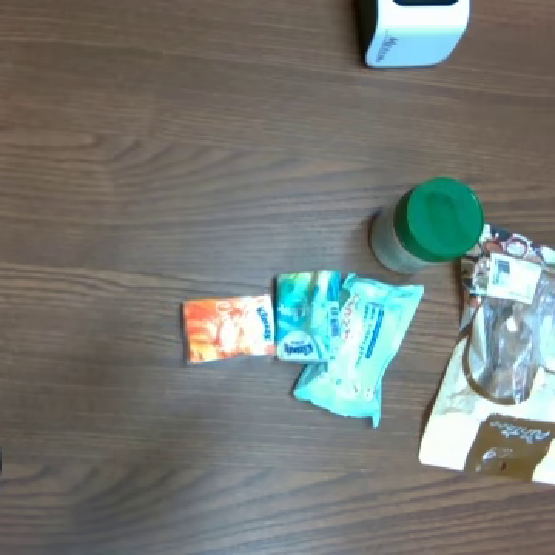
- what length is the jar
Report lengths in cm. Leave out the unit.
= 9.6
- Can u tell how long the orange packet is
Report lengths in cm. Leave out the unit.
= 7.2
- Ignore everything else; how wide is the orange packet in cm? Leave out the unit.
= 4.8
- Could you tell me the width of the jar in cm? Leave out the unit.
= 6.0
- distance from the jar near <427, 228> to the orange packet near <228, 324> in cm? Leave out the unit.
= 17.5
